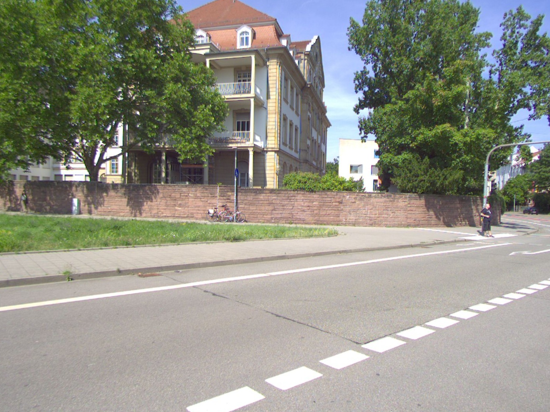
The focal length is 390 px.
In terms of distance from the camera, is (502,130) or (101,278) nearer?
(101,278)

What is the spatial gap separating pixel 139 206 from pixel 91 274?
19.3 metres

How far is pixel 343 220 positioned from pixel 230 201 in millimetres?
7559

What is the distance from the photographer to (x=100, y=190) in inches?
1073

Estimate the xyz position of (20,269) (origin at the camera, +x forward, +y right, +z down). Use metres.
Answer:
(7.83, -5.18, 1.25)

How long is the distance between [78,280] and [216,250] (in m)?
4.41

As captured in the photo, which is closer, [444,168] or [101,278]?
[101,278]

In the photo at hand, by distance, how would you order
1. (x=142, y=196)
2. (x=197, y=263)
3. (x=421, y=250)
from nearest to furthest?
(x=197, y=263) < (x=421, y=250) < (x=142, y=196)

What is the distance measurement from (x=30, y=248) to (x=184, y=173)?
3028 cm

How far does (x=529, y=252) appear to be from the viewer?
14.1 m

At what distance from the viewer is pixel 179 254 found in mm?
10620

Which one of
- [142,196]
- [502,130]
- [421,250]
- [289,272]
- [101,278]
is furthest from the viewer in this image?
[502,130]

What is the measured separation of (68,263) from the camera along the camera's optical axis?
28.7 ft

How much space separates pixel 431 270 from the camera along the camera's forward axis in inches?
384

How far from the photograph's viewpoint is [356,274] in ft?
29.1

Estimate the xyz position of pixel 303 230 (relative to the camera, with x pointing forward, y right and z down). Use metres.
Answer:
(17.65, 1.29, 1.09)

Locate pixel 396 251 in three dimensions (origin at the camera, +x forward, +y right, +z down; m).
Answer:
(13.98, 4.34, 1.56)

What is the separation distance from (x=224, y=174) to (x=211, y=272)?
30277 mm

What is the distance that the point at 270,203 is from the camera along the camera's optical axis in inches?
992

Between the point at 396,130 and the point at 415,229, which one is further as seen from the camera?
the point at 396,130

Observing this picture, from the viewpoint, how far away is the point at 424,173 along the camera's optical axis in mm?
27584

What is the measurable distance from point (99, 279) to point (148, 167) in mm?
35028

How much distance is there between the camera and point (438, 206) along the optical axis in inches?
1115
